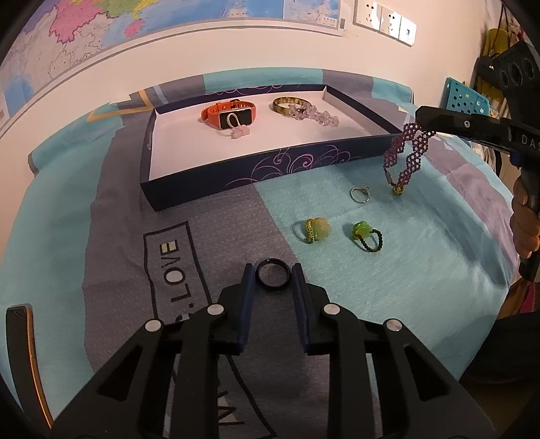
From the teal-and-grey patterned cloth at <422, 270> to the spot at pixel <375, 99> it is 0.416 meters.
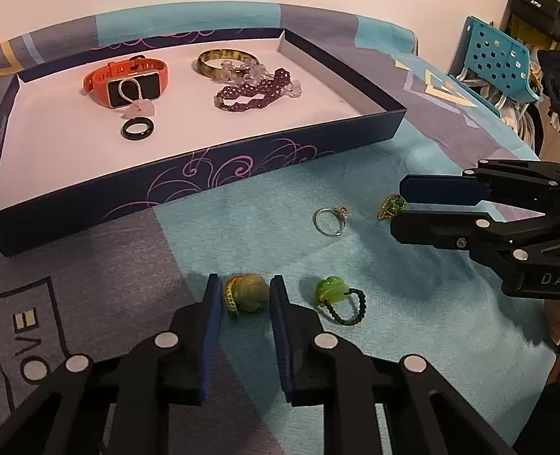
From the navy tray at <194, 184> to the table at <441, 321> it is 0.156 meters.
